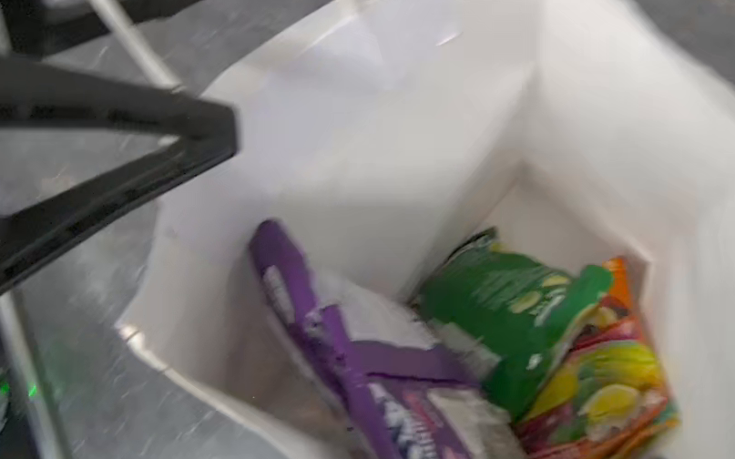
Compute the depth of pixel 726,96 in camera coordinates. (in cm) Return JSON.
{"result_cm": 19.9}
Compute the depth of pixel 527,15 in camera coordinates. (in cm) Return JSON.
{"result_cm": 25.3}
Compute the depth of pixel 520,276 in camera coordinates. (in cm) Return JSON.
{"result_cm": 35.4}
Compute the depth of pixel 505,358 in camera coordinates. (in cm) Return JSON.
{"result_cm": 32.4}
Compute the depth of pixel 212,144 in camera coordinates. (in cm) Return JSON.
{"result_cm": 17.8}
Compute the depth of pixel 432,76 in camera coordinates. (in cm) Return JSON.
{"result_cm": 26.0}
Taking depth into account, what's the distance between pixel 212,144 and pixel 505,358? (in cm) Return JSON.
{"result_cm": 20.3}
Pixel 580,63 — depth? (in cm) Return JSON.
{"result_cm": 26.5}
